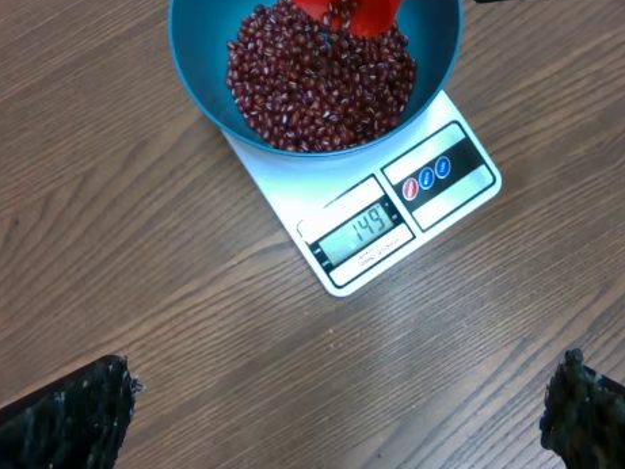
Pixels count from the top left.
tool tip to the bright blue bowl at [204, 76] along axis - 21.5 cm
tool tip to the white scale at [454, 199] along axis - 22.5 cm
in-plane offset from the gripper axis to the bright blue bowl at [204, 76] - Left: 8.9 cm; up: 3.6 cm
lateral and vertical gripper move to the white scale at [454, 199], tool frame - Right: 7.8 cm; down: 5.1 cm
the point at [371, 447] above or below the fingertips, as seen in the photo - Below
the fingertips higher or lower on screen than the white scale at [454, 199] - Lower
